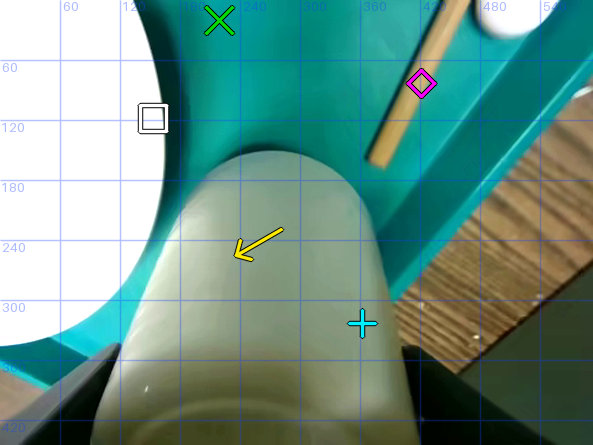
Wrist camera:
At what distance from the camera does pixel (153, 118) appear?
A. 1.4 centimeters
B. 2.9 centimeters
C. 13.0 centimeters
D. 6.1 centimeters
C.
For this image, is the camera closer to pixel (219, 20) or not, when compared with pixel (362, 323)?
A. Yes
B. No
B.
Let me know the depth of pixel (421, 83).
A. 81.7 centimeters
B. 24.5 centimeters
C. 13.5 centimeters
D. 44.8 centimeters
C.
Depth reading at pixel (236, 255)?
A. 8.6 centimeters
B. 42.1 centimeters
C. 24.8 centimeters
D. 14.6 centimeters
A.
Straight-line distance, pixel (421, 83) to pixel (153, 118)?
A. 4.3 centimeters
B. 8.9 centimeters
B.
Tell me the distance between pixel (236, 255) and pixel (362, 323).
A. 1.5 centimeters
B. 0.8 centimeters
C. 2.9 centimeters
C.
